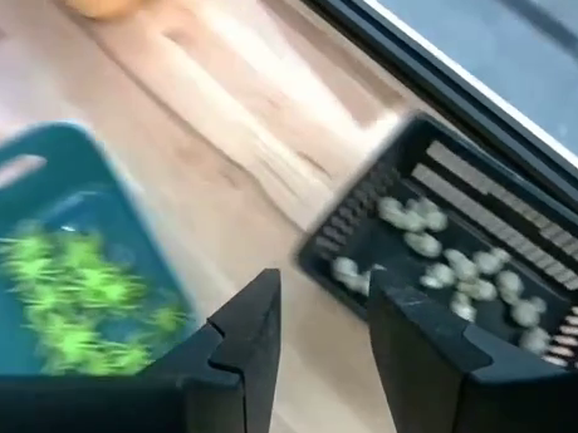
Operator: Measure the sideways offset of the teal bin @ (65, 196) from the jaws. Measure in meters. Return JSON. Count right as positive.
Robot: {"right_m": -0.16}
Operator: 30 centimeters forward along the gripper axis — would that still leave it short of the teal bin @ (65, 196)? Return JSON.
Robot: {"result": false}
